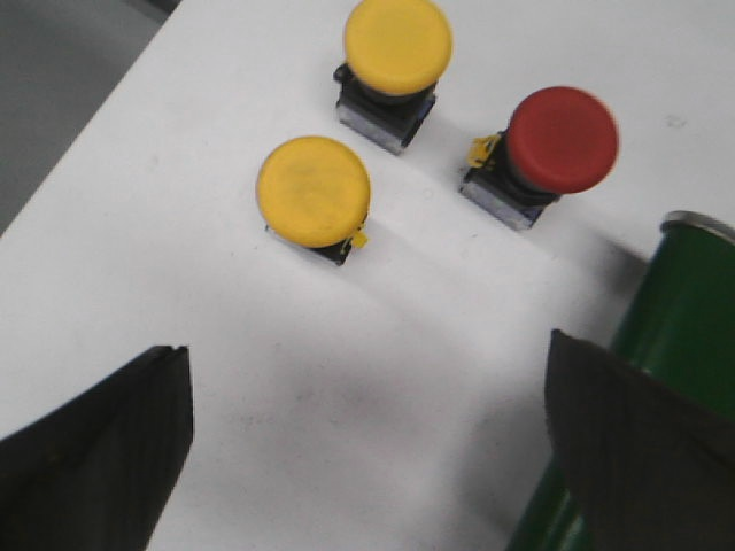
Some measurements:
Depth to the yellow button at pixel (396, 39), please. (in millimeters) Roughly is fine. Answer in JSON. Answer: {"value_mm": 196}
Teleop here, how wide is the red button at pixel (563, 132) so I can set the jaws, in millimeters? Roughly is fine. Answer in JSON. Answer: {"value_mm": 37}
Report the depth value at the red button at pixel (563, 132). (in millimeters) Roughly is fine. Answer in JSON. Answer: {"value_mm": 194}
